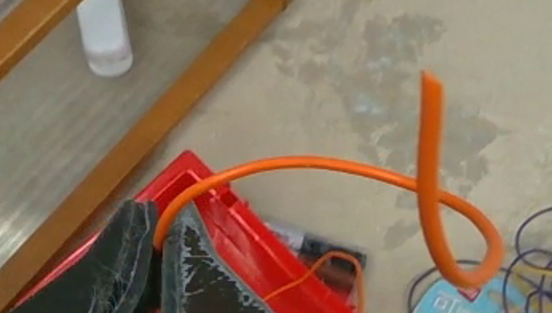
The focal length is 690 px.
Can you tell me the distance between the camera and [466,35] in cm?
50.7

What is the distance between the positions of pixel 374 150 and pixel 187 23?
15.9 centimetres

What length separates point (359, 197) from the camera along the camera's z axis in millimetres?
464

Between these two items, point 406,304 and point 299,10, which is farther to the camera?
point 299,10

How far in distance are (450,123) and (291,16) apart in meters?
0.134

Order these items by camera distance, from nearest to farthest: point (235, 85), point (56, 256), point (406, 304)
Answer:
point (56, 256) → point (406, 304) → point (235, 85)

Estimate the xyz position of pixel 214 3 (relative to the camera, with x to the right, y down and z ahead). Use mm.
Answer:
(-46, -112, 495)

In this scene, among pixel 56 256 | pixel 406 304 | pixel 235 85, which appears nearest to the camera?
pixel 56 256

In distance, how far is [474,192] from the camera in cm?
47.2

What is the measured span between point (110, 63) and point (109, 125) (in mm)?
45

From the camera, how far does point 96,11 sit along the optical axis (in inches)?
16.68

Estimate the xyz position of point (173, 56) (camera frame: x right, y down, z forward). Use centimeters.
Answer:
(-7.4, -7.1, 47.9)

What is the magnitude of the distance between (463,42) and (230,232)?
246mm

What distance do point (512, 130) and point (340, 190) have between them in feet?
0.420

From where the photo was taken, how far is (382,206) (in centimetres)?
46.3

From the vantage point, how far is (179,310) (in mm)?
84

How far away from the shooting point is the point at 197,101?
0.450m

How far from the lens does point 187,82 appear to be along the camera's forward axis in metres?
0.450

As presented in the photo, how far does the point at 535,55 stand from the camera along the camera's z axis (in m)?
0.507

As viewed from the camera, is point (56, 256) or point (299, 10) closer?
point (56, 256)

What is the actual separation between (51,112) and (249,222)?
0.184 m

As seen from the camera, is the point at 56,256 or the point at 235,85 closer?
the point at 56,256

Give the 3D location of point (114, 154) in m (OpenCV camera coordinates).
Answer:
(-0.104, -0.002, 0.432)
